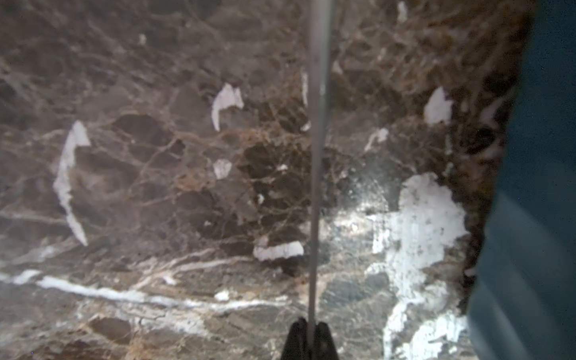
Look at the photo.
- the spot at pixel (156, 132) observed depth: 3.2 inches
- the table at (142, 194) observed depth: 3.6 inches
- the spot at pixel (30, 65) observed depth: 3.0 inches
- the spot at pixel (307, 194) observed depth: 3.5 inches
